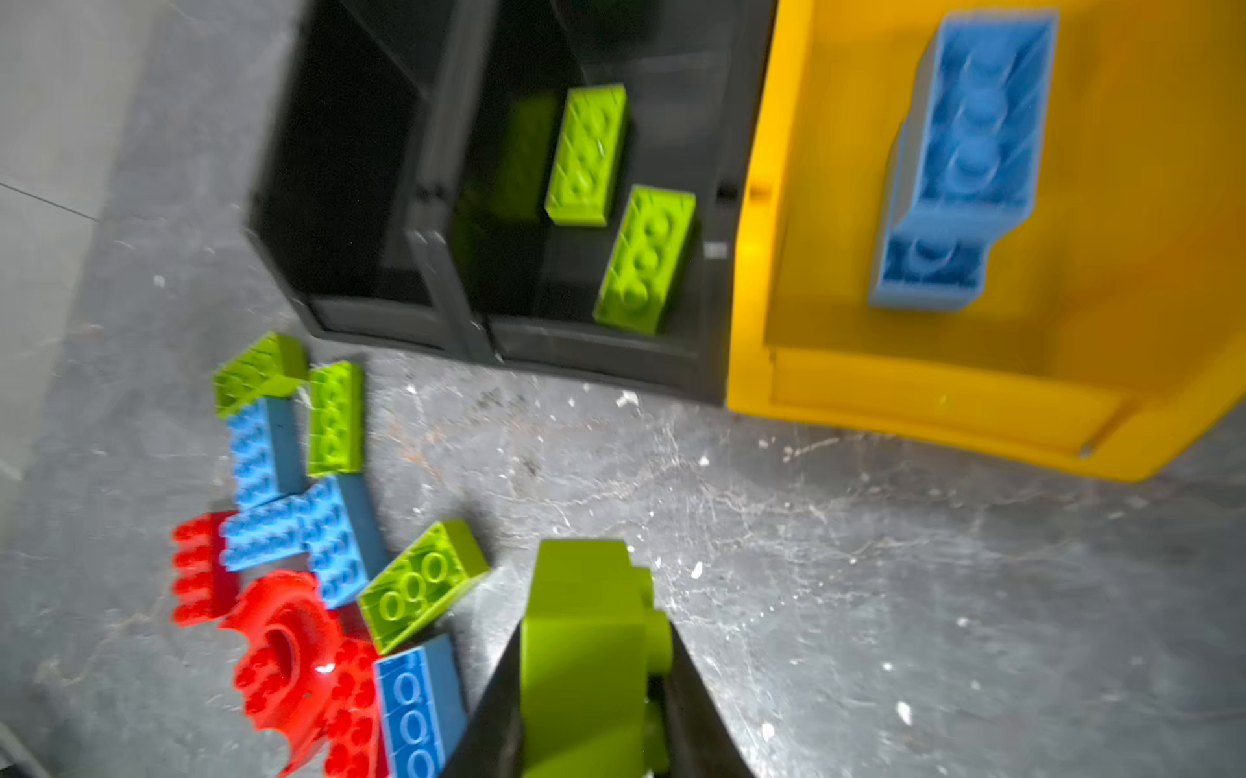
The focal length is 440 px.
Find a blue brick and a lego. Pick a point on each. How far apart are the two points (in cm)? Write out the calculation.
Blue brick: pixel (417, 676), depth ≈ 21.3 cm
Lego: pixel (439, 568), depth ≈ 22.4 cm
Difference across the image ≈ 4.6 cm
Depth difference = 22.4 − 21.3 = 1.1 cm
Distance = √(difference across the image² + depth difference²) = √(4.6² + 1.1²) = 4.7 cm
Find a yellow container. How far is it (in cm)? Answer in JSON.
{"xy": [1010, 379], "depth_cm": 12.9}
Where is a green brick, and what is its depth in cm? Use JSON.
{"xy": [646, 255], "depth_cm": 20.9}
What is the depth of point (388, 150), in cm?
27.7
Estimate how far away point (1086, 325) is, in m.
0.147
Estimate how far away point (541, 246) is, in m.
0.234
